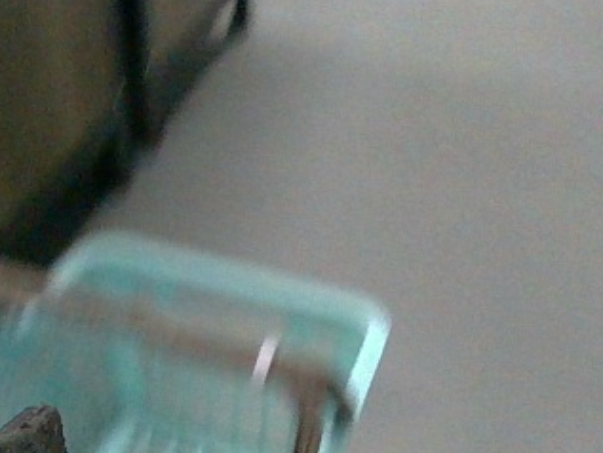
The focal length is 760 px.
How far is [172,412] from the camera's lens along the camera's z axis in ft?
2.332

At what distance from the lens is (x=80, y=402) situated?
2.154ft

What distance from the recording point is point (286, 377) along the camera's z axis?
39.8cm

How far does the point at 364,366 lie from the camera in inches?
22.47

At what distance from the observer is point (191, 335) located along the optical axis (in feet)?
1.357
